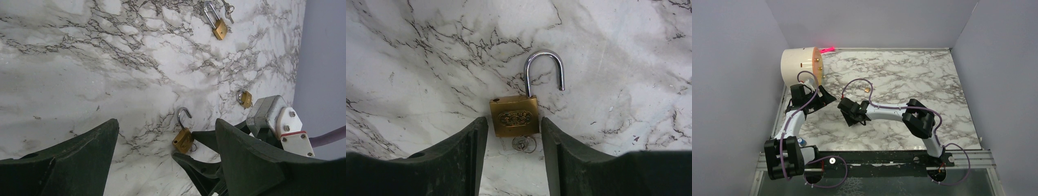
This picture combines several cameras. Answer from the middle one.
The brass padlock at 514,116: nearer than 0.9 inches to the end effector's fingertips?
Yep.
